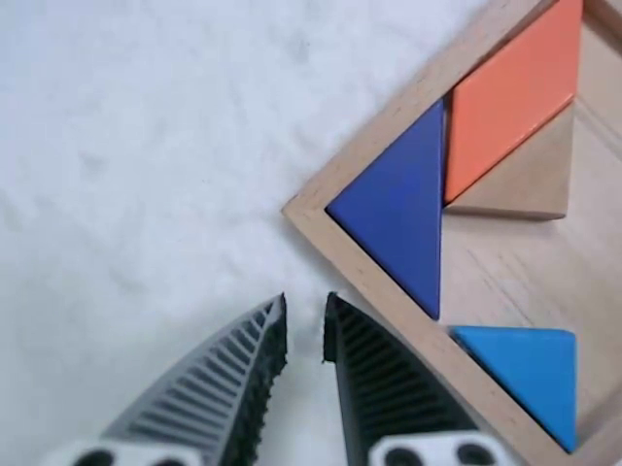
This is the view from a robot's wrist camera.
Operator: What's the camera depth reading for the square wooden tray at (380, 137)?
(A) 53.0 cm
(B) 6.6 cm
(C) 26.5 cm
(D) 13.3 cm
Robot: (D)
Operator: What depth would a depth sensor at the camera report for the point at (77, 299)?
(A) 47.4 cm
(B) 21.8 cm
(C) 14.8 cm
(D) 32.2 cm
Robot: (C)
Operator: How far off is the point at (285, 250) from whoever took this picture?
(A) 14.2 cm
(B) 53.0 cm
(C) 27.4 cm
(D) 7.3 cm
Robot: (A)
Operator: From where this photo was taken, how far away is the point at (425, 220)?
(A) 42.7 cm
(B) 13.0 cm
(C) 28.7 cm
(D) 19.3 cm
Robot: (B)
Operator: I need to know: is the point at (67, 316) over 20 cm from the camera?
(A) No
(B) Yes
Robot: (A)
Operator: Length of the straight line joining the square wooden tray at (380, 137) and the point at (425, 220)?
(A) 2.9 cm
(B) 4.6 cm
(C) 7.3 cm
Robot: (A)
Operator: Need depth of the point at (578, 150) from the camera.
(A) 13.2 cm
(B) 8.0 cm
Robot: (A)
